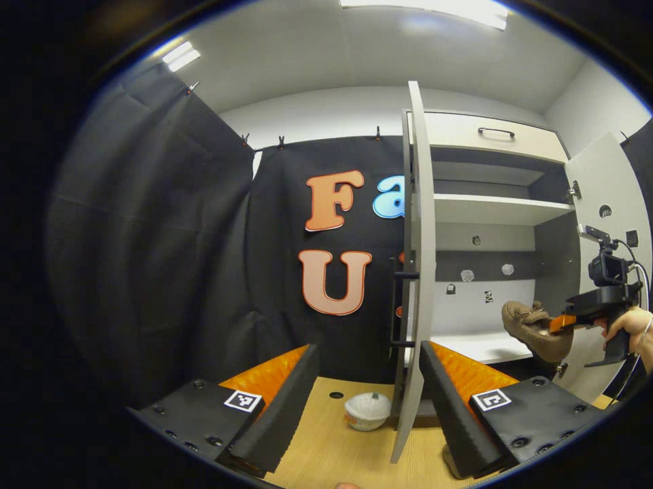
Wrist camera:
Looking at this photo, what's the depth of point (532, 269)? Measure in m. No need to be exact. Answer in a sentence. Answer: The distance from the camera to point (532, 269) is 0.51 meters.
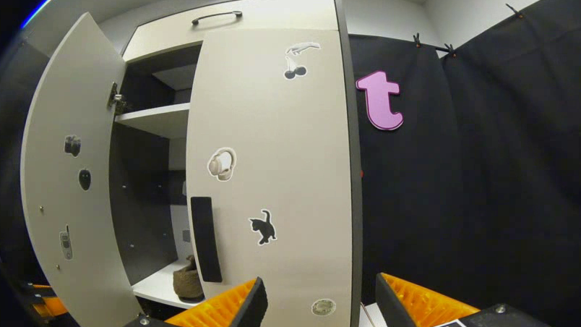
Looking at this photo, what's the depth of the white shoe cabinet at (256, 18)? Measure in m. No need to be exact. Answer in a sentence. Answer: The distance from the camera to the white shoe cabinet at (256, 18) is 0.44 meters.
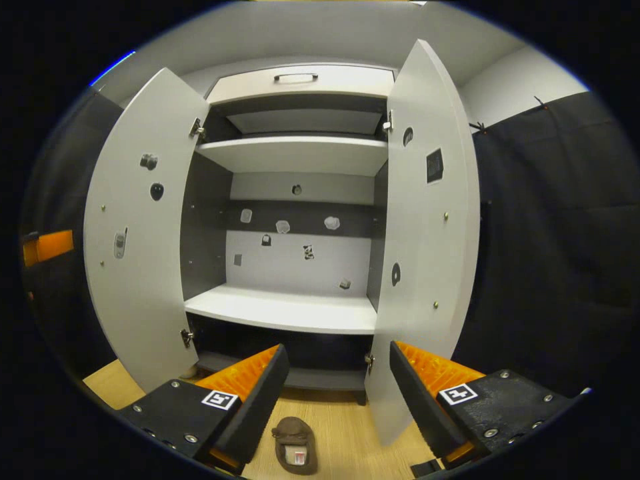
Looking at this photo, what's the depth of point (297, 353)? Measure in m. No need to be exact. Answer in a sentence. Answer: The distance from the camera to point (297, 353) is 0.56 meters.
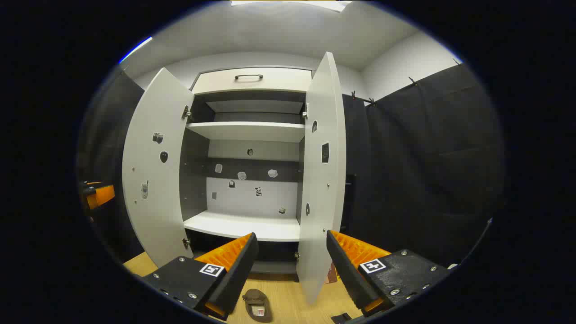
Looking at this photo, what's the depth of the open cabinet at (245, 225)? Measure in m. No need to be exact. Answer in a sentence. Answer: The distance from the camera to the open cabinet at (245, 225) is 0.55 meters.
